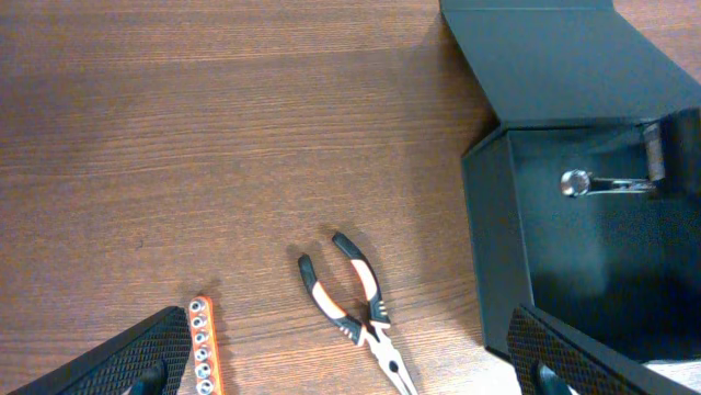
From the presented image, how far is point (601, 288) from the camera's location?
1.113 ft

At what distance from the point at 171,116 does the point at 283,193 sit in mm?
131

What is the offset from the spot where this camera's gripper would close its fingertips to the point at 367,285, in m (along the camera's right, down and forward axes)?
(0.015, 0.041, 0.211)

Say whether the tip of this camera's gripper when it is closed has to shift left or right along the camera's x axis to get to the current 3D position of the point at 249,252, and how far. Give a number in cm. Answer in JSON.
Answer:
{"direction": "left", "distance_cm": 9.1}

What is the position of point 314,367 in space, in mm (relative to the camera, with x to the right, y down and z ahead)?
(-32, 146, 307)

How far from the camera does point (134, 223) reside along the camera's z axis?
1.039 feet

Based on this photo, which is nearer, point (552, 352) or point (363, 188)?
point (552, 352)

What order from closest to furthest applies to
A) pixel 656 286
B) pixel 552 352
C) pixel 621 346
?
pixel 552 352 < pixel 621 346 < pixel 656 286

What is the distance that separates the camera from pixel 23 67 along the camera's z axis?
0.34 metres

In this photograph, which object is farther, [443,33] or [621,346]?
[443,33]

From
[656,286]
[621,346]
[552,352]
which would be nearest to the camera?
[552,352]

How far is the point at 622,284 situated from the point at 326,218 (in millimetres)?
293

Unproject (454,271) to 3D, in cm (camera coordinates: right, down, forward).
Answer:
(9.6, 6.8, 33.2)

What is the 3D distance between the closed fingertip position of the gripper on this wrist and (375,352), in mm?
229

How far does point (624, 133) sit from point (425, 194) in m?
0.18

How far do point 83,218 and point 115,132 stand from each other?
84 millimetres

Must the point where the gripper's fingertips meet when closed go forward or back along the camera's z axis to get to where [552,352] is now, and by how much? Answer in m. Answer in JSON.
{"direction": "back", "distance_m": 0.019}

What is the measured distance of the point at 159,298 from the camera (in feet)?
1.01

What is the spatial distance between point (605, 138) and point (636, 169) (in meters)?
0.09

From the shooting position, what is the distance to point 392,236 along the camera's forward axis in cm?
33.3

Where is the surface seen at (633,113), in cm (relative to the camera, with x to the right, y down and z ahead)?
(22.9, -6.9, 28.6)

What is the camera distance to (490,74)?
12.25 inches

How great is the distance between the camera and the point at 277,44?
0.36m

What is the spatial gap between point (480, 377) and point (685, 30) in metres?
0.45

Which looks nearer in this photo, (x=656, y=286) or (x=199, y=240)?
(x=199, y=240)

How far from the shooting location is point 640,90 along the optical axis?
0.30 meters

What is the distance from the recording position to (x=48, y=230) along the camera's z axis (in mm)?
310
